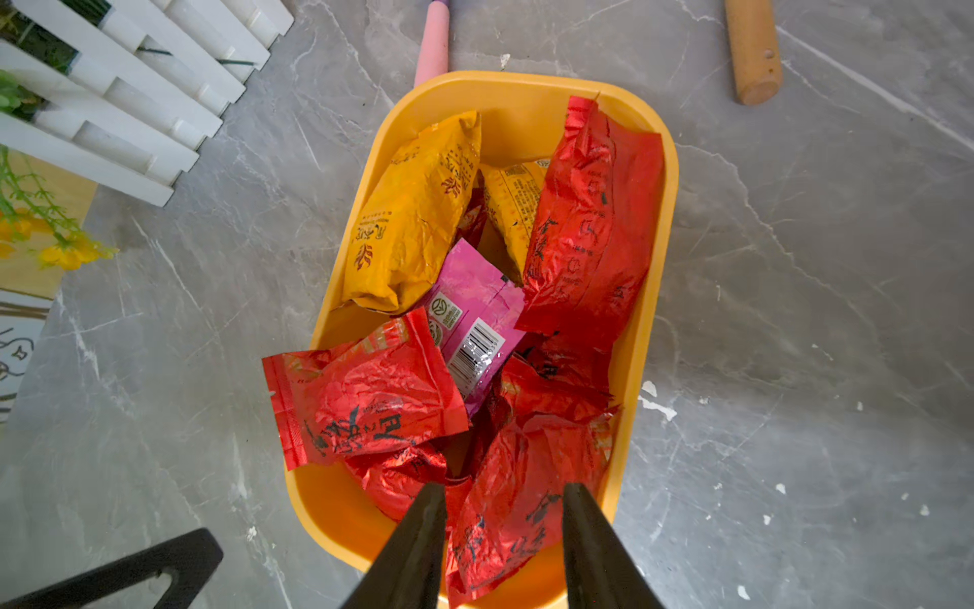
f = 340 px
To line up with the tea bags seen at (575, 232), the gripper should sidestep right.
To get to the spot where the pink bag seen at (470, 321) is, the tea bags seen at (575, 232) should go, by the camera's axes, 44 mm to the left, 34 mm down and 26 mm forward.
